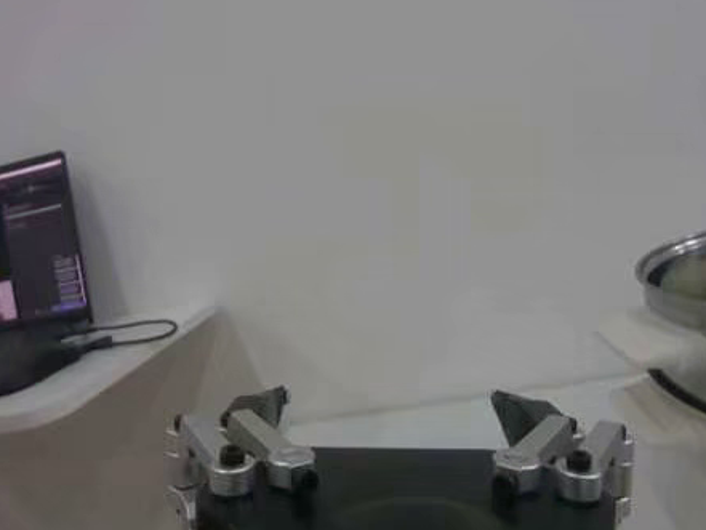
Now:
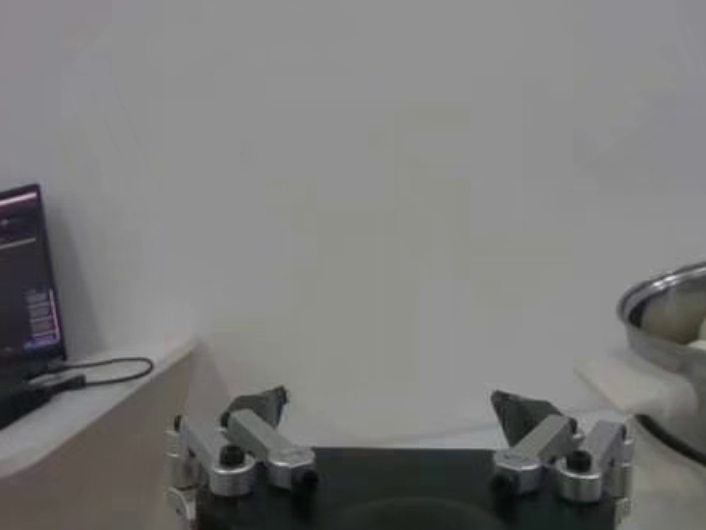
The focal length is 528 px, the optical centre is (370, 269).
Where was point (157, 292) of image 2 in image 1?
[179, 258]
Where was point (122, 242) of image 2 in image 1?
[145, 209]
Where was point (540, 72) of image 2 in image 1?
[562, 37]
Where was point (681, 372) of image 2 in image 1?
[698, 327]
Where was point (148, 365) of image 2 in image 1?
[172, 327]
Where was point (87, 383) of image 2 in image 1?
[113, 343]
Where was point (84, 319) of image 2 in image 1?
[108, 284]
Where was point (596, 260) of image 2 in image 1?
[615, 228]
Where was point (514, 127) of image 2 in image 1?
[535, 93]
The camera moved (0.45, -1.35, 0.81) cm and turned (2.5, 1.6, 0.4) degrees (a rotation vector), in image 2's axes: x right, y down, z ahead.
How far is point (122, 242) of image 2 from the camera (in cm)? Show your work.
In image 1: (145, 209)
Lens distortion: small
With the camera's turn undone = (145, 209) rotated by (-2.5, -1.6, -0.4) degrees = (128, 233)
Shift in y = 233 - 242 = -9 px, too small to triangulate
Estimated depth ≈ 73.9 cm
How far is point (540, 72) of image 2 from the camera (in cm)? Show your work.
In image 1: (562, 37)
Lens distortion: small
With the camera's turn undone = (562, 37) rotated by (-2.5, -1.6, -0.4) degrees = (541, 65)
Shift in y = 65 - 72 = -7 px, too small to triangulate
Estimated depth ≈ 64.6 cm
